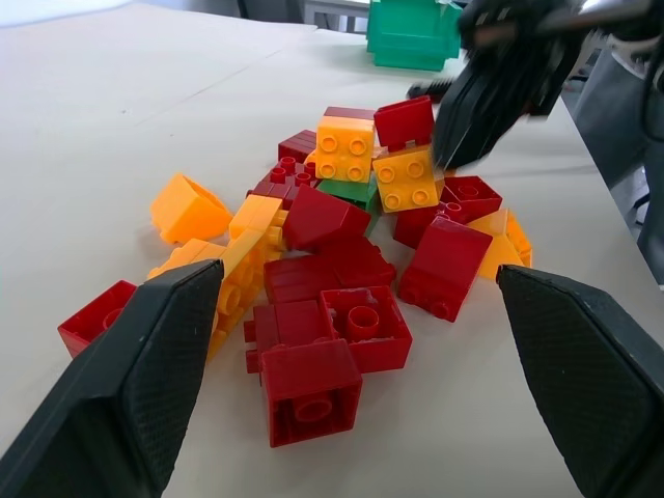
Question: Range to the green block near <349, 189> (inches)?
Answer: 8.1

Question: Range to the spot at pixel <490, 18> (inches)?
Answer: 6.8

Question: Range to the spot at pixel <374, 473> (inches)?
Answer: 5.1

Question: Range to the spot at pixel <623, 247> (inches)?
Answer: 9.6

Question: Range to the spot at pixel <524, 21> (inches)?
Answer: 6.7

